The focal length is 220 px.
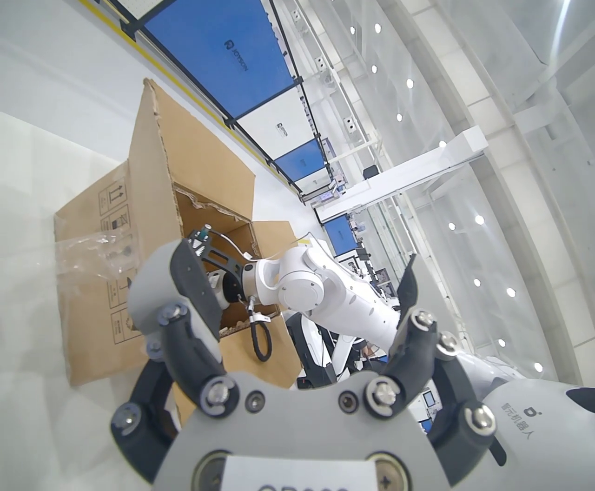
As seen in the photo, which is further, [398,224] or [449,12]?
[398,224]

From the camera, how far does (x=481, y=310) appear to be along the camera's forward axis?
27.494 ft

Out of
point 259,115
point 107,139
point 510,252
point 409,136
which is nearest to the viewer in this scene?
point 107,139

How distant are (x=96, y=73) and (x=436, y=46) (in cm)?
865.4

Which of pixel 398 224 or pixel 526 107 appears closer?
pixel 526 107

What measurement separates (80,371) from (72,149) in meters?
0.36

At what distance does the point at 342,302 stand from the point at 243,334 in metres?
0.16

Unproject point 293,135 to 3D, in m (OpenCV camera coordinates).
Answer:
(-0.165, -1.893, 3.771)

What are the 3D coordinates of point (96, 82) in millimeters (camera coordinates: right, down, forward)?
(-1185, -936, 1162)

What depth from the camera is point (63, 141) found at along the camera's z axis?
0.34m

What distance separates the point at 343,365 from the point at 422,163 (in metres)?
7.08

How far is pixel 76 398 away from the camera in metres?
0.25

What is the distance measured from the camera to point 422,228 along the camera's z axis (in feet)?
30.67

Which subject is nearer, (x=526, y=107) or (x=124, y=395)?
(x=124, y=395)

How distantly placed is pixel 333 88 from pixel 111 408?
9704mm

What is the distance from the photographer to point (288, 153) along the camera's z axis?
4.25 meters

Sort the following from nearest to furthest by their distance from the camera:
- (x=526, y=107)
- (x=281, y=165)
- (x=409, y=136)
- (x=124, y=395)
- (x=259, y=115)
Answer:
(x=124, y=395) → (x=259, y=115) → (x=281, y=165) → (x=526, y=107) → (x=409, y=136)

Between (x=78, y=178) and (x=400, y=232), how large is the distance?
1008.6 cm

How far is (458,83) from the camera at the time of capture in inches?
236.12

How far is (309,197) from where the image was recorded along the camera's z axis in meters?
6.77

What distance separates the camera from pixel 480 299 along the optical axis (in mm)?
8447

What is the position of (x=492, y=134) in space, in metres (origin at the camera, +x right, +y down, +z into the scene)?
(5.281, -3.089, 5.823)

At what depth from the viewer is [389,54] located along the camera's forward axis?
740.9 cm
